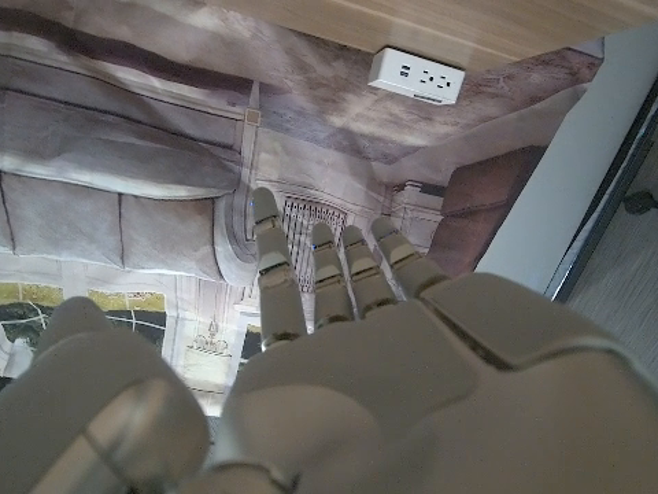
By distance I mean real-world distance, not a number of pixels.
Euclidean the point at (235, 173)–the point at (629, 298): 165 cm
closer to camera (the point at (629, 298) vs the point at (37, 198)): the point at (37, 198)
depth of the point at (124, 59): 50 cm
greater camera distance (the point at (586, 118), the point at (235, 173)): the point at (586, 118)
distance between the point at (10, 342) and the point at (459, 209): 104 cm
